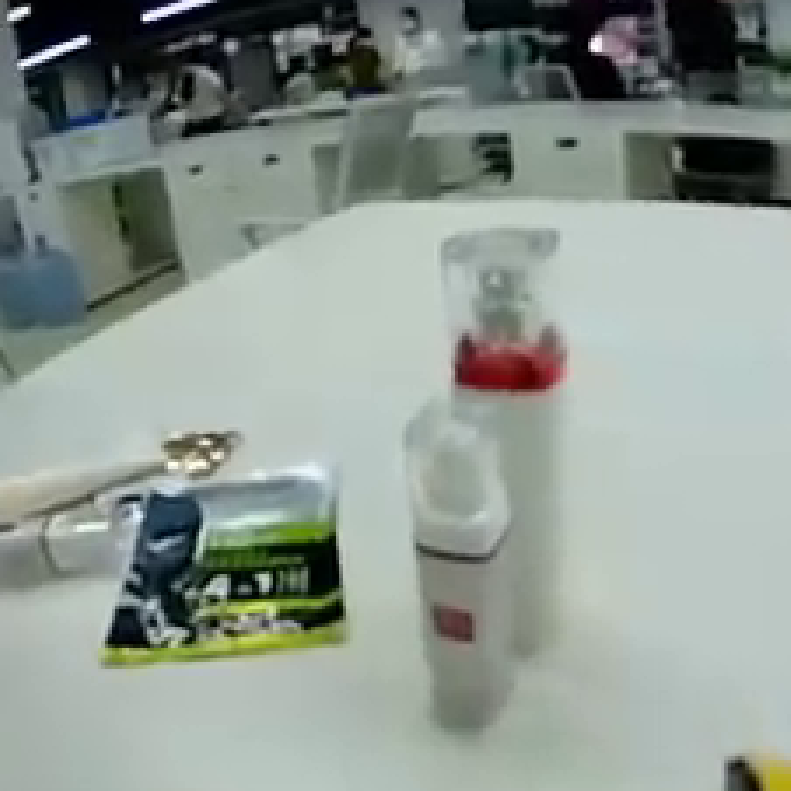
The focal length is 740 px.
Distance of the small white bottle at [456, 495] from the lens? Answer in centimeters. Leave out the unit.
=> 22.2
Would you say the small white bottle at [456, 495] is wider than 1 centimeter?
=> yep
